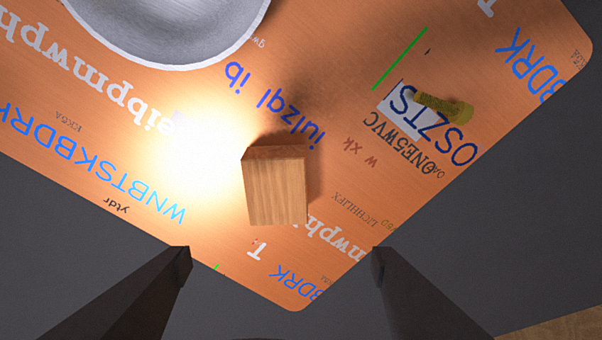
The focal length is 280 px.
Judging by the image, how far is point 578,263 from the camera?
10.05 inches

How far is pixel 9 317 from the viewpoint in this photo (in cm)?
29.7

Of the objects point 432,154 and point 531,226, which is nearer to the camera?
point 432,154

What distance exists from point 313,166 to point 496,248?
18.3 centimetres

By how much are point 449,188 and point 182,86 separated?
21.6cm

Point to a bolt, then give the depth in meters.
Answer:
[453, 111], 0.185 meters

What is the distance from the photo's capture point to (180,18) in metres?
0.17

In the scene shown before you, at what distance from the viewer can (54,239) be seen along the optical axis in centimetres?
25.2

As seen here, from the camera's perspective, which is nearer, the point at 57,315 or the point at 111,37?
the point at 111,37

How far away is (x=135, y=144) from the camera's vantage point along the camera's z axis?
21.0cm

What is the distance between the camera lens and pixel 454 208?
0.762 feet

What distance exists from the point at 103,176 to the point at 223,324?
0.19 m

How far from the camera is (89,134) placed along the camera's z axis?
0.21m

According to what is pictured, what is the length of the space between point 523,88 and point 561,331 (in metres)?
0.34

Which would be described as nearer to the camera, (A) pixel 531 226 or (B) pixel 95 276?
(A) pixel 531 226

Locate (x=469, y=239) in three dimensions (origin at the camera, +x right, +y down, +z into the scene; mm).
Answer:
(148, 61, 245)

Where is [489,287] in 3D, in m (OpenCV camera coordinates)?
(0.181, 0.113, 0.269)

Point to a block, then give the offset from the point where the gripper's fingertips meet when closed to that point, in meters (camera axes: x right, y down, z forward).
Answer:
[275,184], offset (-0.008, -0.033, 0.053)

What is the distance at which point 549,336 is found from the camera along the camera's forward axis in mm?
341
